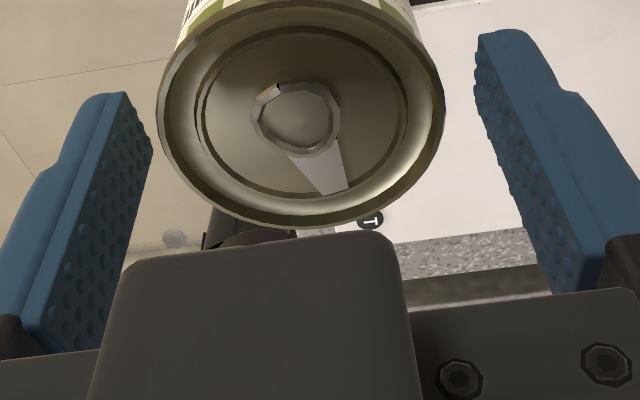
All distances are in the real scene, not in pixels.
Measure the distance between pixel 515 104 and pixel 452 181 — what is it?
24.9cm

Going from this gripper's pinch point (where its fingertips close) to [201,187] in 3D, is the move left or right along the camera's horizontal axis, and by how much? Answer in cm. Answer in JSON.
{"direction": "left", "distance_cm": 2.2}

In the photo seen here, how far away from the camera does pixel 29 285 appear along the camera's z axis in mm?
85

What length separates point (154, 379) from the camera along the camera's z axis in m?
0.04

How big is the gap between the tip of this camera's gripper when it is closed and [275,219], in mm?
29

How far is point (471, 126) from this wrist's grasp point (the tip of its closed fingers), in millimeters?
208

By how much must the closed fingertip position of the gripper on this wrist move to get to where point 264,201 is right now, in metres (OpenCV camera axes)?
(-0.009, 0.024, 0.002)

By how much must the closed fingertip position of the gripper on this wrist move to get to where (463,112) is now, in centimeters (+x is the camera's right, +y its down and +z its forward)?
(8.3, -2.5, 18.0)

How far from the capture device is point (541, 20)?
0.27m

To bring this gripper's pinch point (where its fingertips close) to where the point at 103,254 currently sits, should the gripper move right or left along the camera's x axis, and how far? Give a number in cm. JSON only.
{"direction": "left", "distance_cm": 3.6}

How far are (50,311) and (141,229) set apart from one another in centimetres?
166.0

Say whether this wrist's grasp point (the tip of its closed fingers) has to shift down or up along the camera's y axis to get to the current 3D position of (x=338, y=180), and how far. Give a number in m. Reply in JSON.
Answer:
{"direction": "down", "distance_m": 0.019}

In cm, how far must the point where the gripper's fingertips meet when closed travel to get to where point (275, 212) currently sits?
2.8

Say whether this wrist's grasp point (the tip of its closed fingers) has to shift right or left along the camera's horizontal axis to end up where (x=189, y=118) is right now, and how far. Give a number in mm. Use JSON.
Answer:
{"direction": "left", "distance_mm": 22}

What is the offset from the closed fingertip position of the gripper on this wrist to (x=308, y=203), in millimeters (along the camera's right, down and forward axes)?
(1, 24, 3)

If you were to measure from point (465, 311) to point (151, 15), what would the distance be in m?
1.26

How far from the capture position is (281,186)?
0.409 feet

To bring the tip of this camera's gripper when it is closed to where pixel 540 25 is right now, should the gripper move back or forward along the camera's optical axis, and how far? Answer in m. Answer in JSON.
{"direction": "forward", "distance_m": 0.144}

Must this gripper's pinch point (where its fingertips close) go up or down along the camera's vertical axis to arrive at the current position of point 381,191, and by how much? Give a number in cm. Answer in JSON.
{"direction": "down", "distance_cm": 2.2}

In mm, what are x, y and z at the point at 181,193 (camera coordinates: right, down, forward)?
(-391, -18, 1567)
